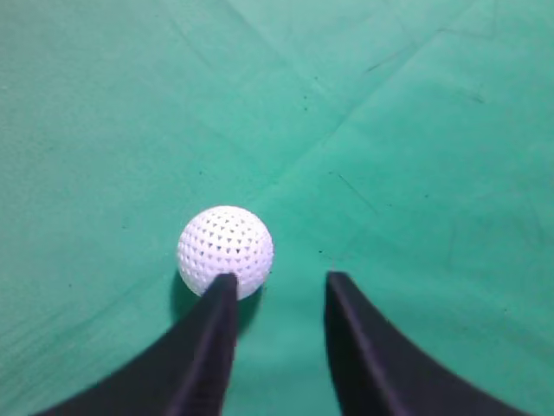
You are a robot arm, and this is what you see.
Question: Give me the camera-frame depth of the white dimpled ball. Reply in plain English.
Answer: Depth: 16.6cm.

